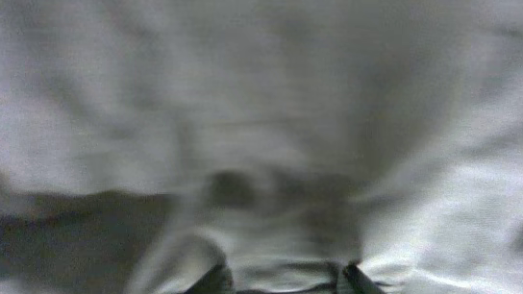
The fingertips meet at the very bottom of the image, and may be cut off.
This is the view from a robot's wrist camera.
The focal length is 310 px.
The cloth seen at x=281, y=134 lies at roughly 8.8 cm from the camera.
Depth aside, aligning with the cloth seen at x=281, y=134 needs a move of 0.1 cm to the left and 4.3 cm up.
